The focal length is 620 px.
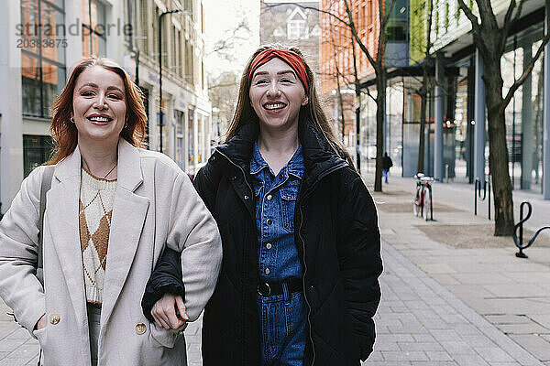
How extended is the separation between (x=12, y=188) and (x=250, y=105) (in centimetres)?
1198

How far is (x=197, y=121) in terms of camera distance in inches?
1907

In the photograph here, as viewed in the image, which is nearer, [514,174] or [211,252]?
[211,252]

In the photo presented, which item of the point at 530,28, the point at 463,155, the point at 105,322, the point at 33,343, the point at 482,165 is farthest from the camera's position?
the point at 463,155

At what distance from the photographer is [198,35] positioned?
46.6 meters

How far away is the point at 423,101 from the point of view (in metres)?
25.6

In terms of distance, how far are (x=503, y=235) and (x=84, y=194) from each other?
11.2 m

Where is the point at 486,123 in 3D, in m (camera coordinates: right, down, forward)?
(9.99, -2.84, 29.17)

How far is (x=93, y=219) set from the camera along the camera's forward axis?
238 cm

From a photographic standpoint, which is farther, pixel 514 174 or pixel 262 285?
pixel 514 174

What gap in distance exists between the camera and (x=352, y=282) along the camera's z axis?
8.45ft

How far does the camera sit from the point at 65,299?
2299 mm

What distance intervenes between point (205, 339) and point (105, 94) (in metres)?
1.11

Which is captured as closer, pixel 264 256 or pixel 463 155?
pixel 264 256

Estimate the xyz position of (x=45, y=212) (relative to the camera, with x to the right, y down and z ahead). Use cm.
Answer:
(-89, 12, 239)

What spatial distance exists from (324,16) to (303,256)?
39.9 m

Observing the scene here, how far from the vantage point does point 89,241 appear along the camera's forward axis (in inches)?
92.8

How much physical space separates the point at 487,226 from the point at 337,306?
1230cm

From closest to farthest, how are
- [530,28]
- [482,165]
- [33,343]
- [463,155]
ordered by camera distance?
1. [33,343]
2. [530,28]
3. [482,165]
4. [463,155]

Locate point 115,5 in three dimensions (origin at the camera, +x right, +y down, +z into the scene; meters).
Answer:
(-5.74, -6.37, 22.14)

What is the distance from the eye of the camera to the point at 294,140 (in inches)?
109

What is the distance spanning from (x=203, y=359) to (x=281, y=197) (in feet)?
2.60

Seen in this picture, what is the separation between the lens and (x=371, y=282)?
2602mm
